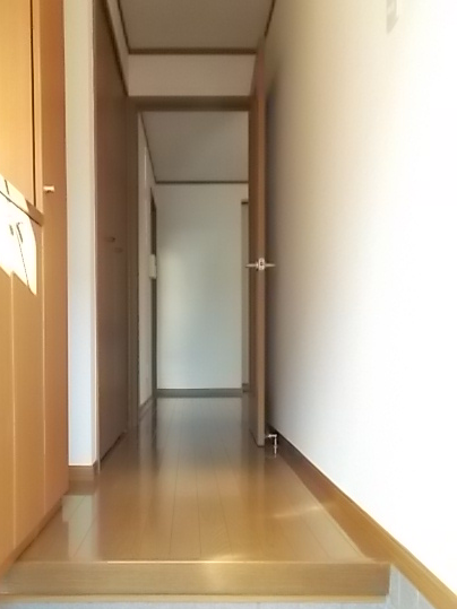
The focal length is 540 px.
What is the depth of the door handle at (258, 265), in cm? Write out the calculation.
Opposite edges: (245, 266), (274, 264)
Real span ≈ 15.0 cm
Span in the image = √((274 - 245)² + (266 - 264)²) = 29 px
Depth = focal length · real span / span in the image = 540 · 15.0 / 29 = 279.3 cm
